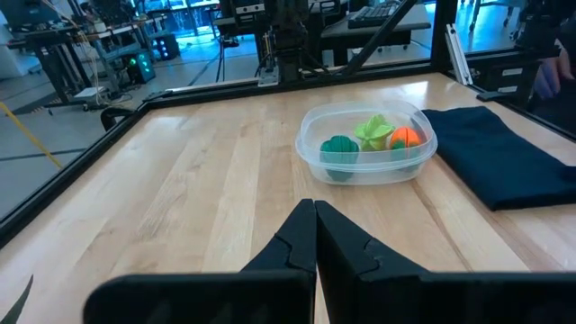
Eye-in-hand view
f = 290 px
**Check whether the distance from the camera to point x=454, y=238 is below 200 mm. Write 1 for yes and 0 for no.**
0

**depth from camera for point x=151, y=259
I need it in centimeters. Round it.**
In this image, the depth of point x=151, y=259 is roughly 30 cm.

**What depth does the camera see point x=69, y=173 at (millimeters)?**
Measured from the camera, point x=69, y=173 is 465 mm away.

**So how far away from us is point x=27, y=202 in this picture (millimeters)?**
The z-distance from the camera to point x=27, y=202 is 394 mm.

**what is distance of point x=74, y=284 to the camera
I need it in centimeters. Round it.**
The z-distance from the camera to point x=74, y=284 is 28 cm.

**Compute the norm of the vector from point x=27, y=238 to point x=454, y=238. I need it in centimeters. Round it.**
The segment joining point x=27, y=238 and point x=454, y=238 has a length of 48 cm.

